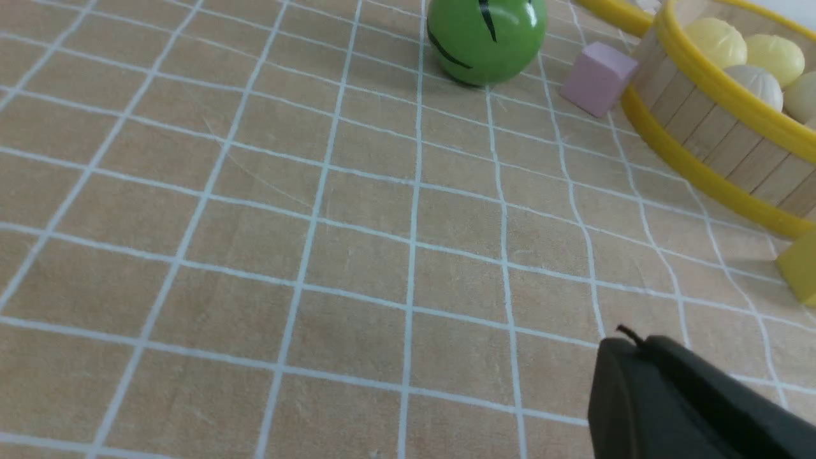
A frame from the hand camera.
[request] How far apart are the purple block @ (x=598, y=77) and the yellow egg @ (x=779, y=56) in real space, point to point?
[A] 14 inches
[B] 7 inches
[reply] B
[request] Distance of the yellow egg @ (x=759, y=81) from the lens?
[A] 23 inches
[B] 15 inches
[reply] B
